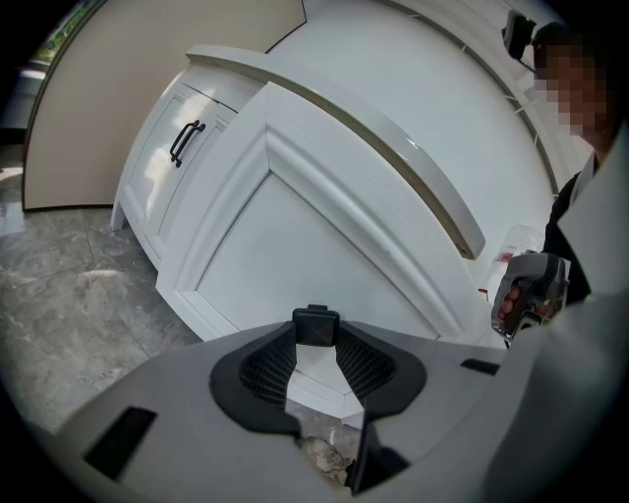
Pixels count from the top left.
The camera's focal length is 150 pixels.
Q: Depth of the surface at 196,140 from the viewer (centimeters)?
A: 23.8 cm
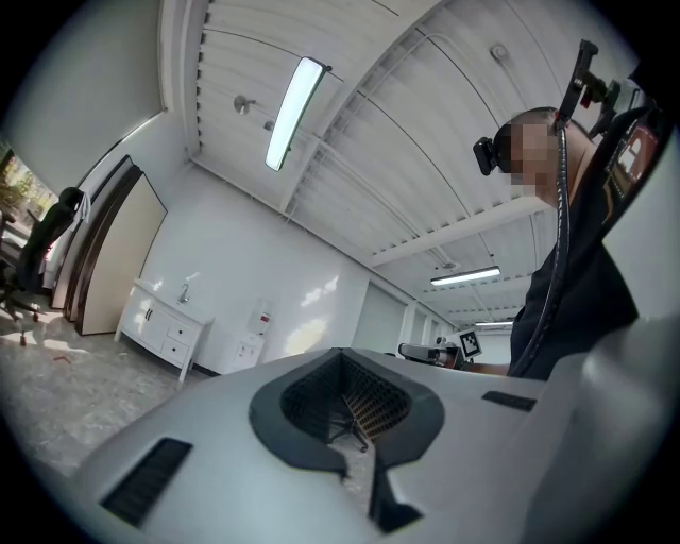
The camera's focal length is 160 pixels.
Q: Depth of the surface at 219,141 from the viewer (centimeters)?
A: 164.6 cm
